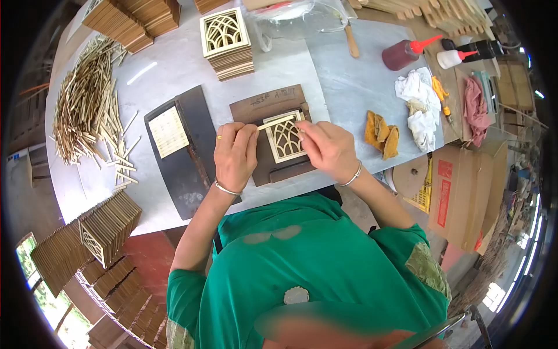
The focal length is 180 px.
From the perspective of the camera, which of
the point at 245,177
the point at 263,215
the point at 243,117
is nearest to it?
the point at 245,177

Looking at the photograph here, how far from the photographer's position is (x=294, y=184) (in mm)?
375

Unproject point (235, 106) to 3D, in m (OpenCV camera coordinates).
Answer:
(-0.087, -0.131, 0.326)

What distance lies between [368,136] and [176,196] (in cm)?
44.6

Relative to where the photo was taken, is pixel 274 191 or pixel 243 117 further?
pixel 274 191

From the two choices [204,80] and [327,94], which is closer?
[204,80]

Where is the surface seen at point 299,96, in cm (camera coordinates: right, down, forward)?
(3.8, -14.8, 32.1)

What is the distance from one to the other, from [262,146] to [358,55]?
1.026ft

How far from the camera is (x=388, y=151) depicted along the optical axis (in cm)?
33.4

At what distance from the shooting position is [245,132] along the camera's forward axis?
0.876ft

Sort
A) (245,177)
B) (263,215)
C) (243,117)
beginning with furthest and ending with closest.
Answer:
(263,215), (243,117), (245,177)

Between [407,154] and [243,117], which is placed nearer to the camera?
[243,117]

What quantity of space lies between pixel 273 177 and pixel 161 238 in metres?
0.66

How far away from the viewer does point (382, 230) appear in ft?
0.91

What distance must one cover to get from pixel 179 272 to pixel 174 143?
0.27m

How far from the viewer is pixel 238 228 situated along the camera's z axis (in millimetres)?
362

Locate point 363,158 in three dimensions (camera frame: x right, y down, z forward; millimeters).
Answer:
(191, -34, 376)

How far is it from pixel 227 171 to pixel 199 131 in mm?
127

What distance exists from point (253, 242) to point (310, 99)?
284 mm

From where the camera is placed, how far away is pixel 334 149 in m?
0.25

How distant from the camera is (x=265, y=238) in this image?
0.797 ft

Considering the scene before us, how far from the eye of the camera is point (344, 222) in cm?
26.4

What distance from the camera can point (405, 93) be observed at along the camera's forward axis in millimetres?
342
